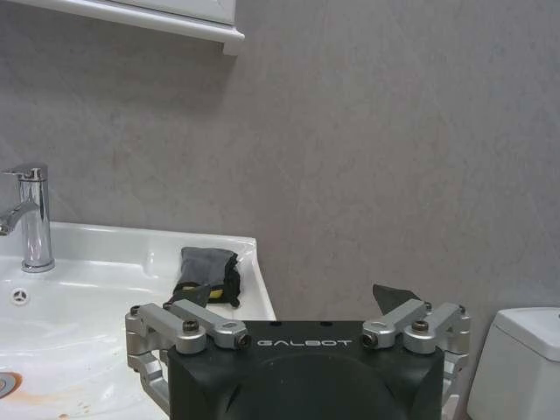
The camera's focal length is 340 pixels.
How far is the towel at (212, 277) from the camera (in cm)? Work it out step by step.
True span ≈ 10.4 cm
Edges: (179, 275), (239, 279)
Apparent span = √((239 - 179)² + (279 - 275)²) = 60 px
Depth = focal length · true span / apparent span = 340 · 10.4 / 60 = 58.9 cm
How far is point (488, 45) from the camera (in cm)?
74.3
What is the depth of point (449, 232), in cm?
83.9
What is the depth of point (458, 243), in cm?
85.2
